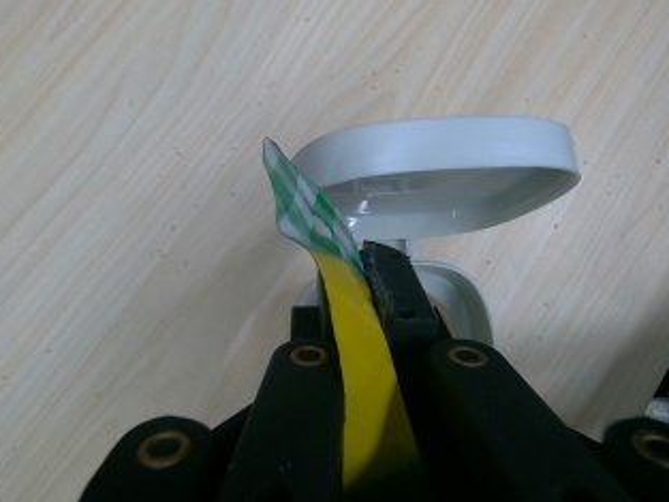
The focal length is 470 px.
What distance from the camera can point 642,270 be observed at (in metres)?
0.296

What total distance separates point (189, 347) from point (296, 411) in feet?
0.701

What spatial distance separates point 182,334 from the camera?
0.850 ft

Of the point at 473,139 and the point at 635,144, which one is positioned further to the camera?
the point at 635,144

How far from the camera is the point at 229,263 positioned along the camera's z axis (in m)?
0.266

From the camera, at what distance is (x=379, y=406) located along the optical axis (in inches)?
2.66

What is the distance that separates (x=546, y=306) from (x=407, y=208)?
16.6 centimetres

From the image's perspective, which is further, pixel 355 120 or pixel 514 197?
pixel 355 120

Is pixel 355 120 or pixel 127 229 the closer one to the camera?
pixel 127 229

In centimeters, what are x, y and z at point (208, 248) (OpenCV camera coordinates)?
(-7.3, -0.1, 26.6)

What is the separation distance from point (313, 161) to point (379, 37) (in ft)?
0.725

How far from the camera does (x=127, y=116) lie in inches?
10.57

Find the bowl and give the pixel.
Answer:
[443, 174]

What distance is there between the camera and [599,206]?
296 millimetres

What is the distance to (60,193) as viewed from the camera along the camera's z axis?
260mm

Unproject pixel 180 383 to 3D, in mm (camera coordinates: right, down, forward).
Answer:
(-86, 74, 256)

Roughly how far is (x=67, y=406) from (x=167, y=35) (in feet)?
0.731

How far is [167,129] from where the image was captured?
10.65 inches
